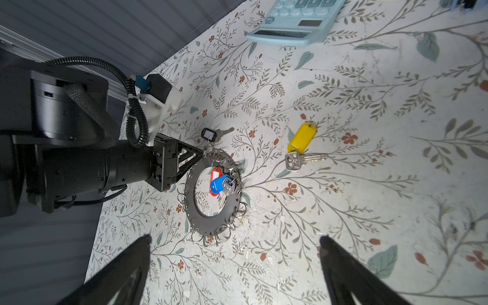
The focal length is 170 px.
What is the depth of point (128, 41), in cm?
54.7
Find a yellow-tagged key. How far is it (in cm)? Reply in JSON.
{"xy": [304, 136], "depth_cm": 23.2}
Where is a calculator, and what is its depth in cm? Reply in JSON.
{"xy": [297, 23], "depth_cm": 25.5}
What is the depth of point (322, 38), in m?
0.240
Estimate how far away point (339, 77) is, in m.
0.226
